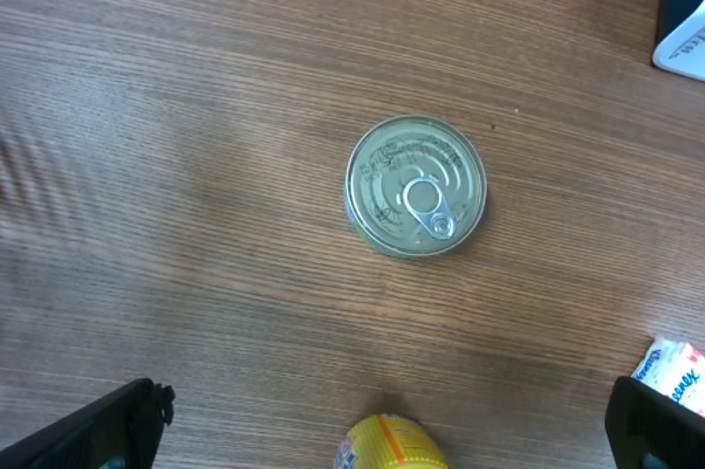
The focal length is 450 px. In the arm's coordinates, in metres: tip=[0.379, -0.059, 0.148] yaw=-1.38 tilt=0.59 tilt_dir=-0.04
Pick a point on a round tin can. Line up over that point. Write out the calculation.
Round tin can: at (414, 191)
Where the gripper would land: (340, 337)
Gap right in the image ≈ 0.036 m
Gap up in the image ≈ 0.079 m
Image right, in the arm's axes = (cos(yaw), sin(yaw)) = (cos(-1.38), sin(-1.38)) = (0.190, -0.982)
Image up, in the arm's axes = (-sin(yaw), cos(yaw)) = (0.982, 0.190)
Move = gap right × image right + gap up × image up = 0.036 × (0.190, -0.982) + 0.079 × (0.982, 0.190) = (0.084, -0.020) m
Goal = tip + move = (0.379, -0.059) + (0.084, -0.020) = (0.463, -0.079) m
Distance to move = √(0.084² + (-0.020)²) = 0.086 m
Lined up before moving (within 0.02 m)? 0.086 ≥ 0.02, so no
